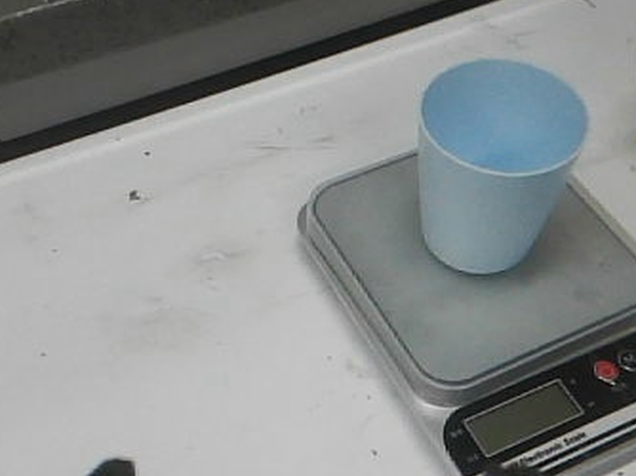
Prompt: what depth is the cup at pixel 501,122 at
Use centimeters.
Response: 44.2 centimeters

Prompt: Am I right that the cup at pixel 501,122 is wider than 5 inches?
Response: no

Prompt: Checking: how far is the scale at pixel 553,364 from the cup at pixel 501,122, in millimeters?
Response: 118 millimeters

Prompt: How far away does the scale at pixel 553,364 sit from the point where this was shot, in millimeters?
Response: 449 millimeters

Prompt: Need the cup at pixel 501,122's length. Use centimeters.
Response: 9.8 centimeters

